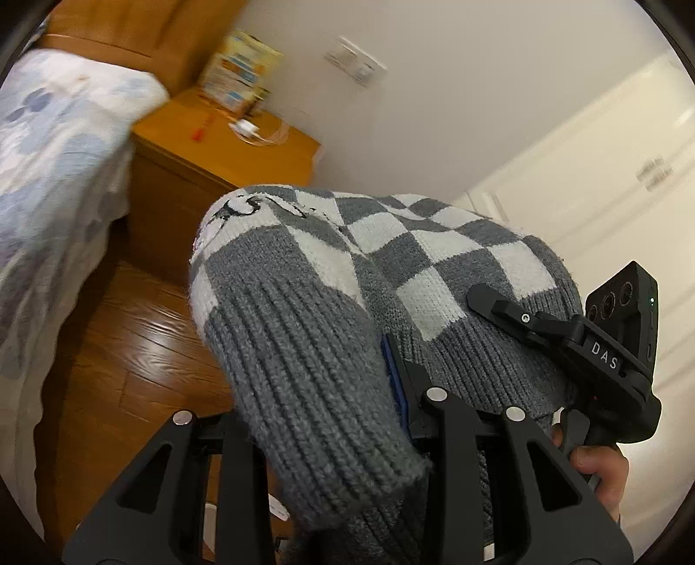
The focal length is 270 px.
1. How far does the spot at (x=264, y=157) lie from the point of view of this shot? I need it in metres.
0.677
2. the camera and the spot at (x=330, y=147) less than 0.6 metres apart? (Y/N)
N.
